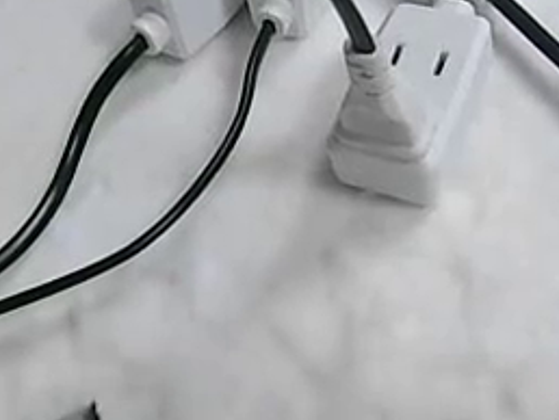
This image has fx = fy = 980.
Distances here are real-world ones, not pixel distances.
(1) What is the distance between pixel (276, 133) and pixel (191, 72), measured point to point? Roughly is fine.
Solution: My estimate is 4 cm.
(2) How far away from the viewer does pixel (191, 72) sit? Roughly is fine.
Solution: Estimated at 30 cm.
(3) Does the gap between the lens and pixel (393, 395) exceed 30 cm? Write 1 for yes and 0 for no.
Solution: 0
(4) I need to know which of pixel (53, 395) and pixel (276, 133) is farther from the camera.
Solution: Pixel (276, 133) is further.
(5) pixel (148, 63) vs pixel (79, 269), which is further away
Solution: My answer is pixel (148, 63).
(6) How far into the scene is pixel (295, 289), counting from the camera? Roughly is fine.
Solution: Around 25 cm.
